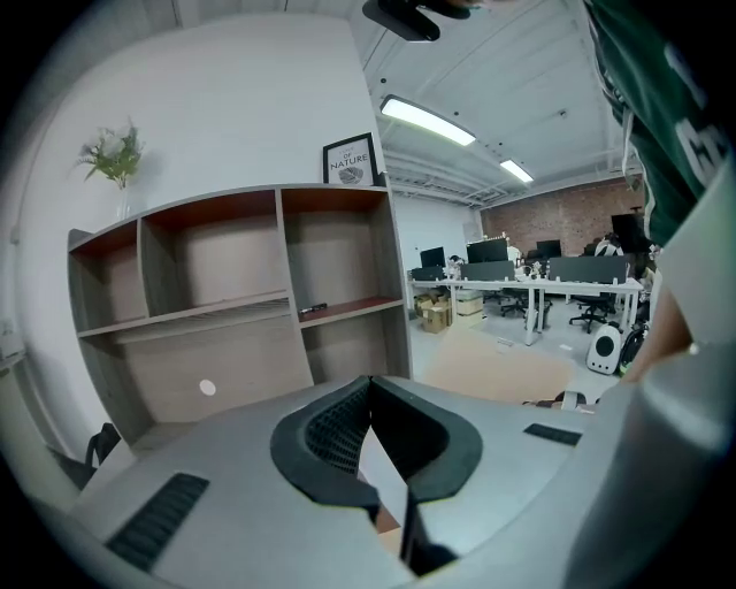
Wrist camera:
[request] Range to point (232, 319), in centimetres? Format: JSON
[reply] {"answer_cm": 36.6}
[request] Range to point (221, 245), in centimetres? Format: JSON
[reply] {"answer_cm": 35.3}
[request] Range to point (339, 243), in centimetres? Format: JSON
[reply] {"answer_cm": 47.6}
[request] Range to point (327, 262), in centimetres? Format: JSON
[reply] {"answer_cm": 46.6}
